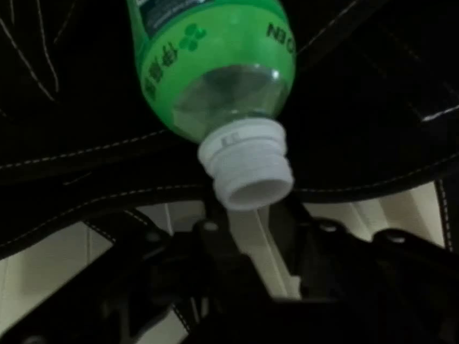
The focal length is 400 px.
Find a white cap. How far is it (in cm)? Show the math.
Position in the image: (251, 163)
Endpoints: (232, 123), (267, 206)
Span in pixels = √((267 - 232)² + (206 - 123)²) = 90 px
Real span ≈ 3.1 cm
Depth = focal length · real span / span in pixels = 400 · 3.1 / 90 = 13.8 cm
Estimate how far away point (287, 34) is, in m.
0.146
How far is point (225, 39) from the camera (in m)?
0.134
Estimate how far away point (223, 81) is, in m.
0.138
